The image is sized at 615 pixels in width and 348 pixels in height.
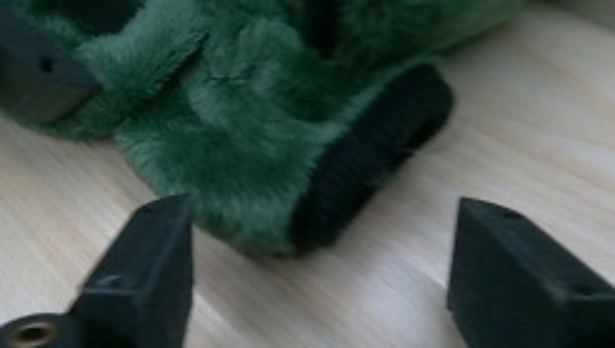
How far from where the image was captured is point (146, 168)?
125 mm

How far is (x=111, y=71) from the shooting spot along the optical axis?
0.410 ft

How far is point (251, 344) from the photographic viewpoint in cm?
11.1

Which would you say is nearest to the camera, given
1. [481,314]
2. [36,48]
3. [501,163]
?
[481,314]

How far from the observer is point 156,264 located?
6.7cm

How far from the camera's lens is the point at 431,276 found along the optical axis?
0.12 m

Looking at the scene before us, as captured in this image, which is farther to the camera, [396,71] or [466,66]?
[466,66]

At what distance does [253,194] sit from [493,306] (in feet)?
0.17

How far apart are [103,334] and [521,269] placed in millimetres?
54

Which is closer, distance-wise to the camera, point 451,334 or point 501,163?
point 451,334

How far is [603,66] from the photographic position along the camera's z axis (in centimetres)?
14.6

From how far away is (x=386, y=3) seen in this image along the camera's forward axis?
0.395 feet

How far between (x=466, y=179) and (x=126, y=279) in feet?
0.29

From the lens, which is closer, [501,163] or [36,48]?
[36,48]

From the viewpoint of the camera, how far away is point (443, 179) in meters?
0.13

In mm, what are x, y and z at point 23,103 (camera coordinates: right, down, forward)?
(-63, -16, 117)

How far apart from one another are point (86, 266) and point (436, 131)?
88mm

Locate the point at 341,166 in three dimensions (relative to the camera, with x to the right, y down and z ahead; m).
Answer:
(0.007, -0.001, 0.111)

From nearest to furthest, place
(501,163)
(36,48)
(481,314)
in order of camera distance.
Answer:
1. (481,314)
2. (36,48)
3. (501,163)

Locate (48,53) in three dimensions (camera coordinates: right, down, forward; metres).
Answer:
(-0.055, -0.025, 0.112)

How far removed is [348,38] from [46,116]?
0.235 feet

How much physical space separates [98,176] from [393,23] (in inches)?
3.20

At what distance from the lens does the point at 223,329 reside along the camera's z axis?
4.46 inches
